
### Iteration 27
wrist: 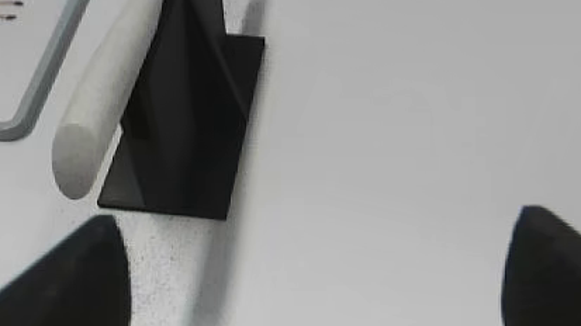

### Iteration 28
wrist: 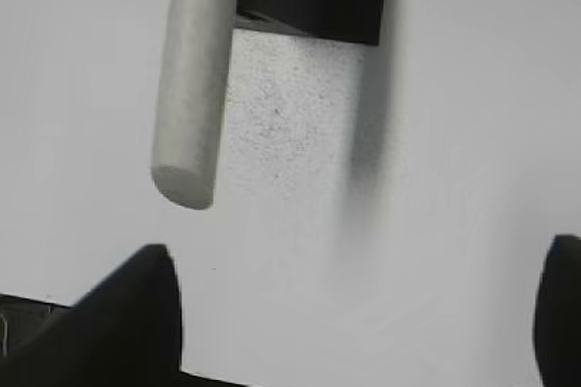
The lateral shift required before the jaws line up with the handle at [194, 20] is 4.8 centimeters left.
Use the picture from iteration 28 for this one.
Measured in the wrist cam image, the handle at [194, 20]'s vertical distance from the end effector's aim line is 2.2 centimeters up.
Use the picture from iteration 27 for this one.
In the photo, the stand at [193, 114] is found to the left of the gripper.
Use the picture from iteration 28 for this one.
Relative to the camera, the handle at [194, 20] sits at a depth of 21.0 centimeters.
